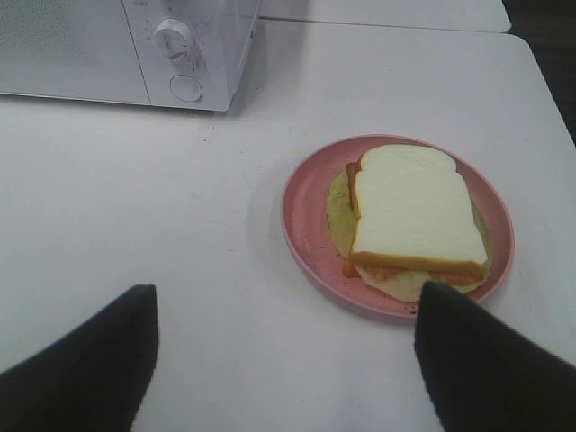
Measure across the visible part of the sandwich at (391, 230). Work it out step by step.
True span ≈ 12.3 cm
Opposite edges: (338, 249), (472, 202)
Apparent span = √((472 − 338)² + (249 − 202)²) = 142 px
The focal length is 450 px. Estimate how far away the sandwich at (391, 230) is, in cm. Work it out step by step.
Distance = focal length × true span / apparent span = 450 × 12.3 / 142 = 39.0 cm
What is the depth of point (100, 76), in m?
0.508
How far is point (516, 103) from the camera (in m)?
0.573
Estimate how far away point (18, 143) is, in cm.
51.2
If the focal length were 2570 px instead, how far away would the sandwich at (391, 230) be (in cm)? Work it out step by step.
Distance = focal length × true span / apparent span = 2570 × 12.3 / 142 = 222.6 cm
